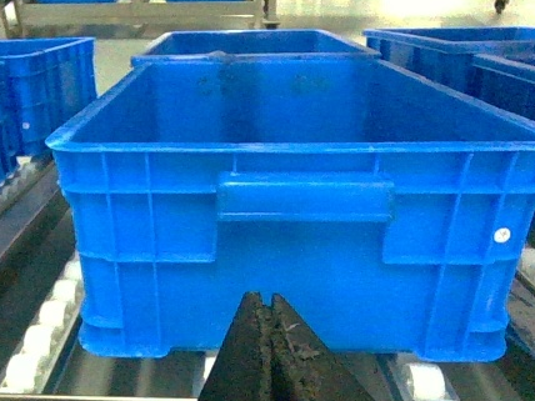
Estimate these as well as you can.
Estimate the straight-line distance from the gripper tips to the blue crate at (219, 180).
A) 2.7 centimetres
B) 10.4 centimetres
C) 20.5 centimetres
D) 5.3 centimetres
C
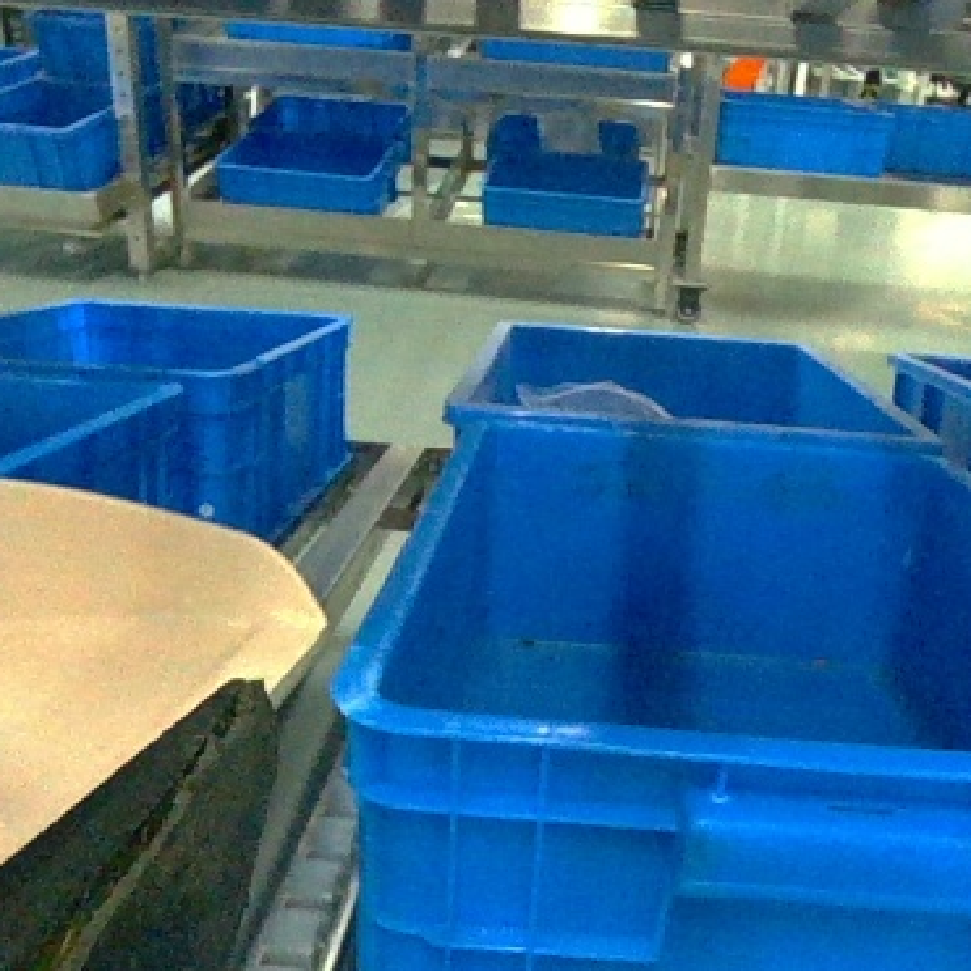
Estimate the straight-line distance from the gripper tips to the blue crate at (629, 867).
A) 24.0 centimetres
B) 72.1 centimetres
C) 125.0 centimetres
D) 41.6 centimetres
A
